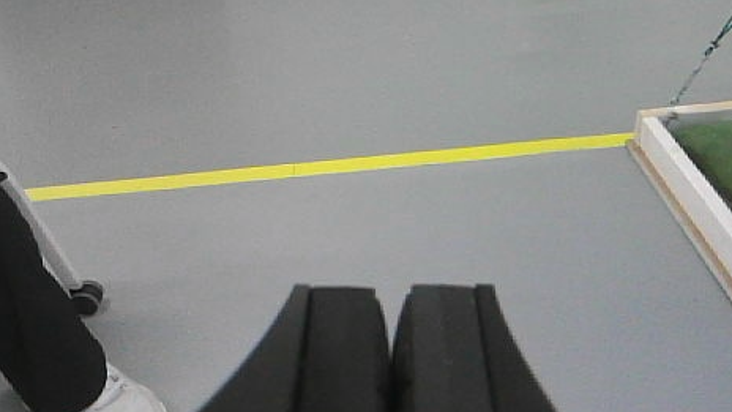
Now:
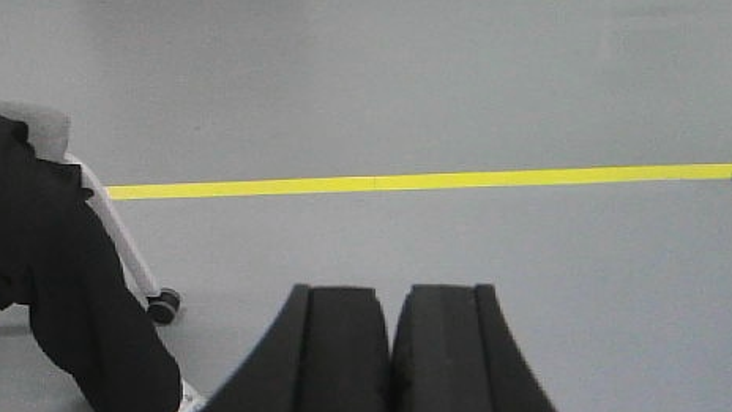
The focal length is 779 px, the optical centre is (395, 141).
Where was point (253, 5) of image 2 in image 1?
[168, 7]
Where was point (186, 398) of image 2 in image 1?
[112, 379]
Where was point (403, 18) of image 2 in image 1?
[318, 13]
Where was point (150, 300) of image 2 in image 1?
[73, 292]
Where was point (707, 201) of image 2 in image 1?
[604, 167]
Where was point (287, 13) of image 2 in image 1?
[203, 13]
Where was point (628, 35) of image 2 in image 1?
[532, 21]
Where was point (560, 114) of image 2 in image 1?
[470, 96]
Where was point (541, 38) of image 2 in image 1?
[451, 27]
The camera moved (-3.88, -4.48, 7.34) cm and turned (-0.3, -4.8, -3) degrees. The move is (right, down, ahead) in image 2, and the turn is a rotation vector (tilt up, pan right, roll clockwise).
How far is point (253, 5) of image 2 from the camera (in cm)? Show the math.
Match in image 1: (168, 7)
Lens distortion: small
Corrected for the turn = (168, 7) rotated by (0.3, 4.8, 3) degrees = (244, -4)
Parallax in x = 244 - 253 = -9 px, too small to triangulate
Estimated depth ≈ 262.3 cm
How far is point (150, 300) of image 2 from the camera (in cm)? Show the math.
Match in image 1: (73, 292)
Lens distortion: small
Corrected for the turn = (73, 292) rotated by (0.3, 4.8, 3) degrees = (140, 268)
Parallax in y = 268 - 300 = -32 px
Pixels from centre = 268 - 141 = 127 px
Depth = (focal length * move down - pixels from centre * move ahead) / parallax = (779 * (-4.48) - 127 * 7.34) / (-32) = (-3489.92 - 932.18) / (-32) = -4422.1 / (-32) = 138.2 cm
